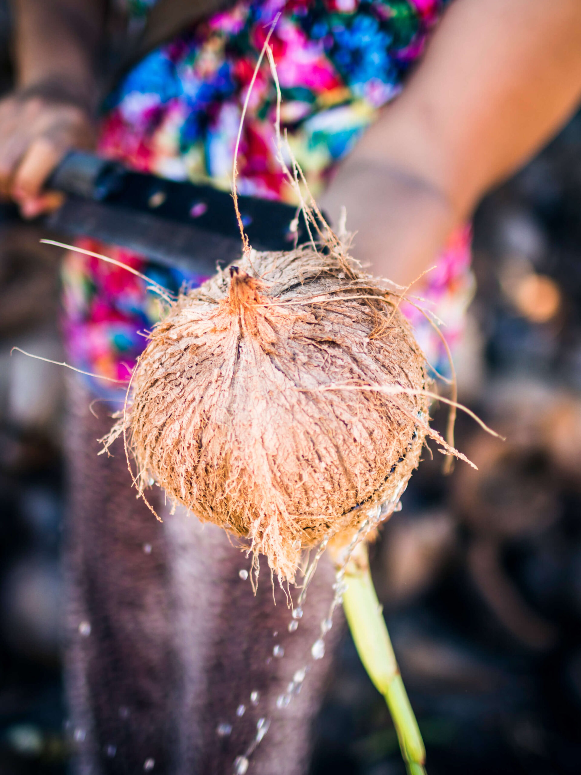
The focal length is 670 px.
<question>For a two-finger grasp, how wide is the coconut at (x=281, y=401)? No need to be exact. Spell it out.</question>
<answer>twelve centimetres</answer>
